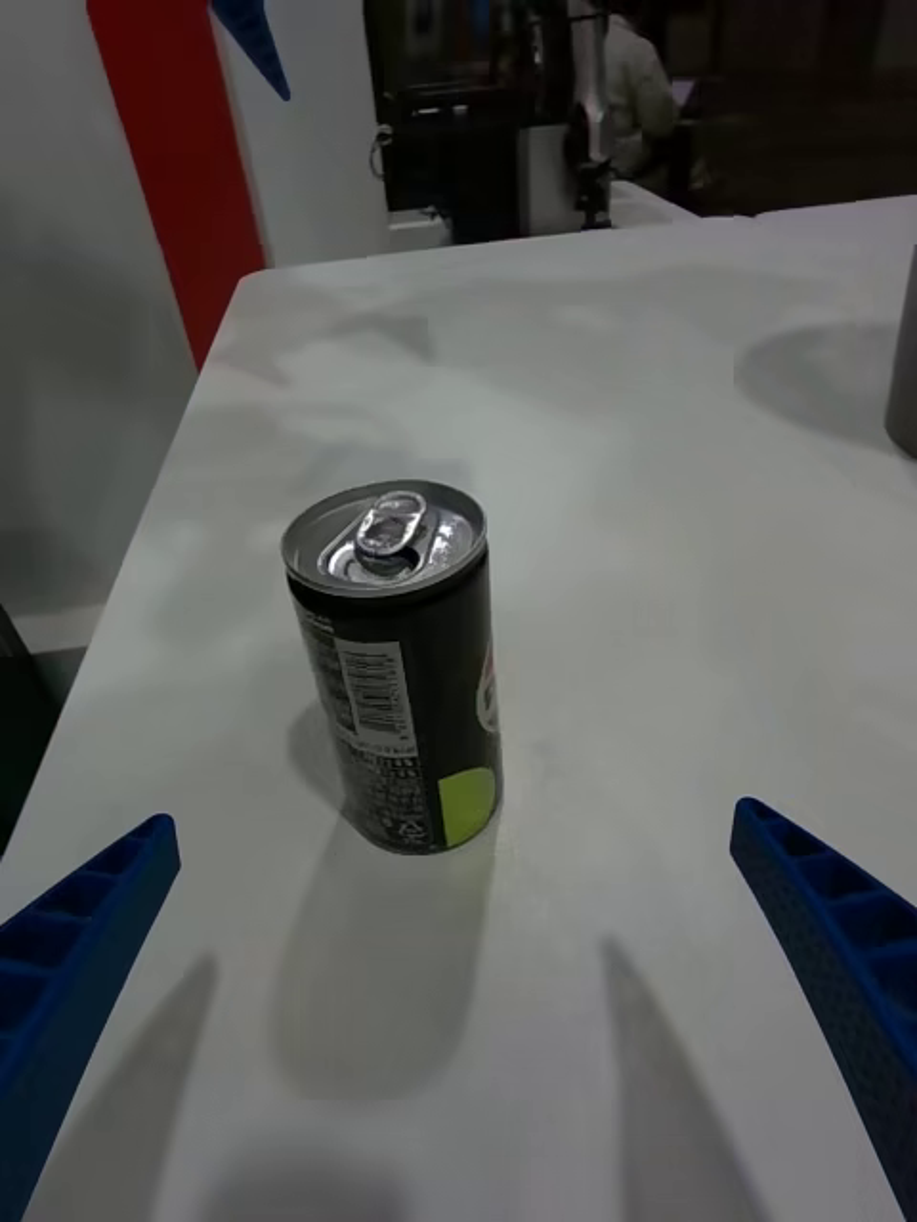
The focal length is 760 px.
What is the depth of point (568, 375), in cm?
53.4
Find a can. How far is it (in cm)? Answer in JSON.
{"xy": [392, 613], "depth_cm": 17.3}
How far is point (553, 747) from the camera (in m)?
0.262
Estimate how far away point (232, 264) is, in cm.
107.1
